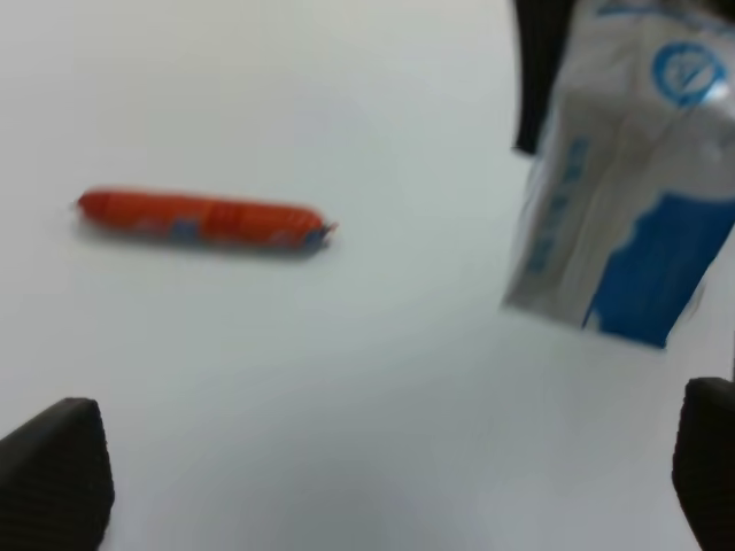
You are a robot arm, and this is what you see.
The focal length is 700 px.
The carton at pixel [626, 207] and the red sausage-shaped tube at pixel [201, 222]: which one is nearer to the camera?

the carton

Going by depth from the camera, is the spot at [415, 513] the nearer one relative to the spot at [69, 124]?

yes

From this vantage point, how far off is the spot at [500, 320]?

about 0.429 m

